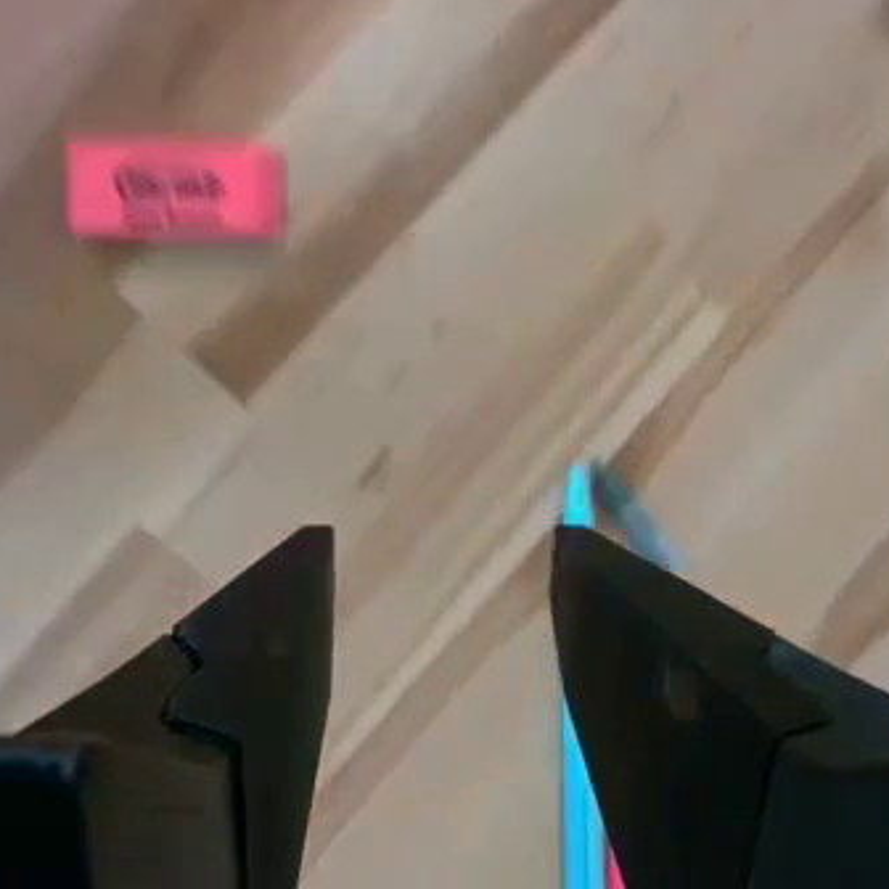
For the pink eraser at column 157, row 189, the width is 2.4 centimeters.
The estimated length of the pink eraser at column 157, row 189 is 5.1 centimeters.
